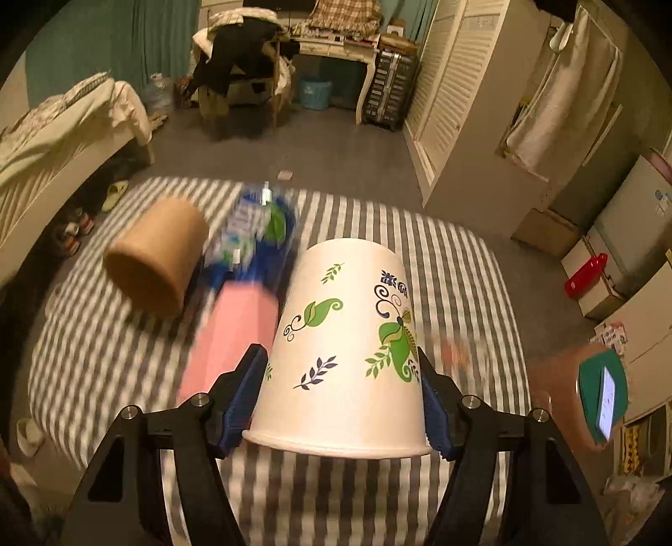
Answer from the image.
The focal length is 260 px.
* **lens-to-surface at (274, 282) distance:** 211 millimeters
* **farther one between the surface at (245, 127) and the surface at (374, 415):** The surface at (245, 127)
* **the surface at (152, 271) depth estimate:** 215 millimeters
* **the surface at (346, 89) distance to camera:** 1910 millimeters
